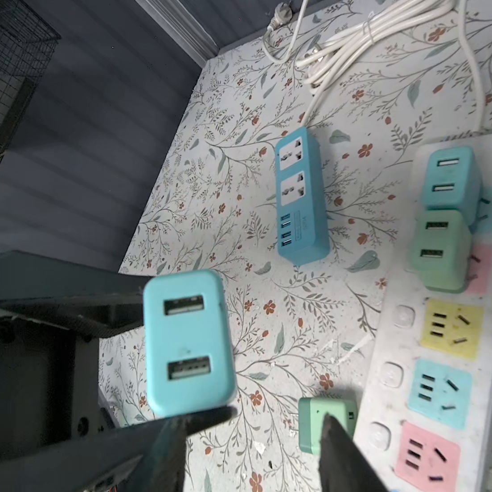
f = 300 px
- If a tag for the gripper must sit beside it facing the green charger at (440, 249), should it go on the gripper's left or right side?
- right
- If a plan requires the green charger at (440, 249) to be right of the gripper in the camera view, is that requirement met?
- yes
- If you cut the picture in two and binned the half without the teal charger at (448, 179), which half, right or left, did you bin?
- left
